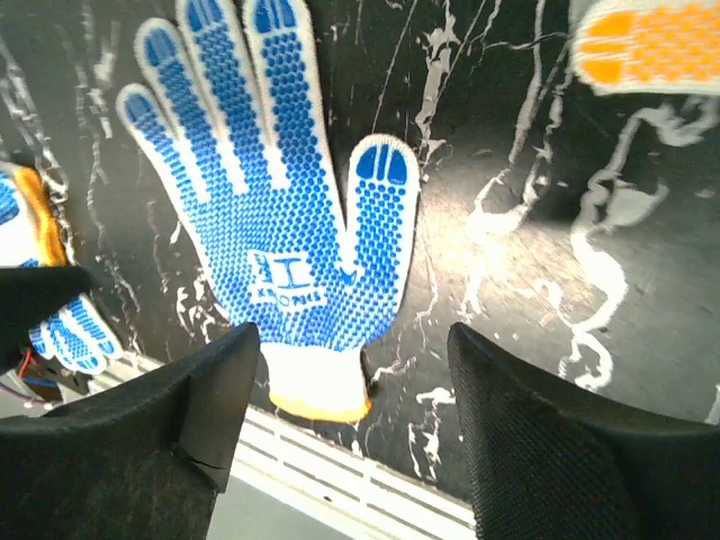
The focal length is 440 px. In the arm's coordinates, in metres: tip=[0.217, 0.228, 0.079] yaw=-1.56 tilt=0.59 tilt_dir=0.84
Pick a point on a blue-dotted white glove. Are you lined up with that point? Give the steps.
Blue-dotted white glove: at (231, 135)
Going straight down, the gripper lands at: (418, 258)
Gap right in the picture ≈ -0.093 m
Gap up in the picture ≈ 0.048 m
Picture right, in the arm's axes = (cos(yaw), sin(yaw)) = (cos(-1.56), sin(-1.56)) = (0.011, -1.000)
Picture up, in the arm's axes = (-sin(yaw), cos(yaw)) = (1.000, 0.011)
Move = gap right × picture right + gap up × picture up = -0.093 × (0.011, -1.000) + 0.048 × (1.000, 0.011) = (0.047, 0.094) m
New position = tip + move = (0.217, 0.228) + (0.047, 0.094) = (0.264, 0.322) m
Distance to move = √(0.047² + 0.094²) = 0.105 m
Lined up (within 0.02 m)? 0.105 ≥ 0.02, so no
